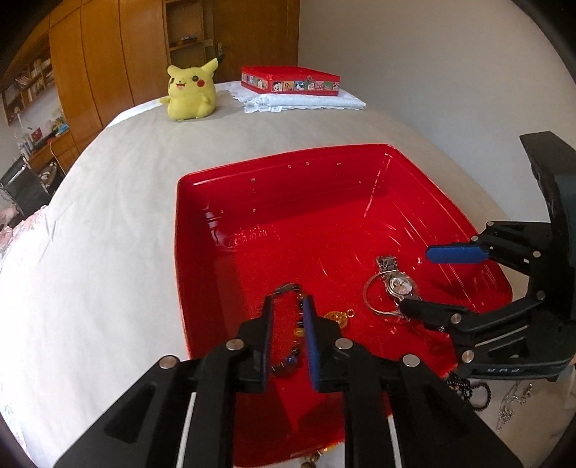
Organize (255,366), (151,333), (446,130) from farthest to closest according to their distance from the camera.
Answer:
(446,130) → (151,333) → (255,366)

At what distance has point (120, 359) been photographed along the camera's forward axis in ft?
0.448

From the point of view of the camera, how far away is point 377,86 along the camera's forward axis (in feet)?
3.544

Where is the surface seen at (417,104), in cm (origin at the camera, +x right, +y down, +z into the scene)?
(70.9, -77.1, 87.3)

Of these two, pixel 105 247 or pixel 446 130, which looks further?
pixel 446 130

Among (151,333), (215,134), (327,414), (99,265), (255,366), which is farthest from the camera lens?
(215,134)

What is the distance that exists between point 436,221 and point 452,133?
99.0cm

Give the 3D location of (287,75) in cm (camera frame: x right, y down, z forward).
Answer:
(-0.1, -44.5, 45.2)

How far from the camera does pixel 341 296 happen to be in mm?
190

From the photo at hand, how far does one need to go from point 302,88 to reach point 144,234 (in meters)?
0.543

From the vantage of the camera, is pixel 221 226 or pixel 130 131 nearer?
pixel 221 226

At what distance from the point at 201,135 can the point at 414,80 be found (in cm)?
117.4

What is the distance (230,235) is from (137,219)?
0.137 m

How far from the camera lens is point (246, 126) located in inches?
15.81

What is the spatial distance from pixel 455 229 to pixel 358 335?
0.144 m

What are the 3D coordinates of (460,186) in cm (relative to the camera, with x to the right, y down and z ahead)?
(33.3, -11.3, 32.0)

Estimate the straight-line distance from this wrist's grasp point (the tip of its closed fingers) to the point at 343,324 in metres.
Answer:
0.068

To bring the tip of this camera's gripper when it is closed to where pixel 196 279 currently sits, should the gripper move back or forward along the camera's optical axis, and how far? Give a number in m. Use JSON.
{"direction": "forward", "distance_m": 0.022}

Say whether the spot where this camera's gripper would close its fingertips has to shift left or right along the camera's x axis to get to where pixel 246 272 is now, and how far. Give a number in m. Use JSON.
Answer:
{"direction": "left", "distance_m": 0.038}

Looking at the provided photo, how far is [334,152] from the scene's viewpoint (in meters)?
0.226

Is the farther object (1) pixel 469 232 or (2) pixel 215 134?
(2) pixel 215 134

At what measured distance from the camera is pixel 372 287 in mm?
194

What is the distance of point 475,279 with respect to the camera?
15.9 centimetres

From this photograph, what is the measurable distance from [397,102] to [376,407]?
145.2 cm

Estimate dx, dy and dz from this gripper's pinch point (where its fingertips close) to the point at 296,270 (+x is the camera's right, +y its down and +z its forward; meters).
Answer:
(0.008, -0.011, 0.074)

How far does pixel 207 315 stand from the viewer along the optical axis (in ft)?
0.484

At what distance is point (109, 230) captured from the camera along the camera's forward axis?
225mm
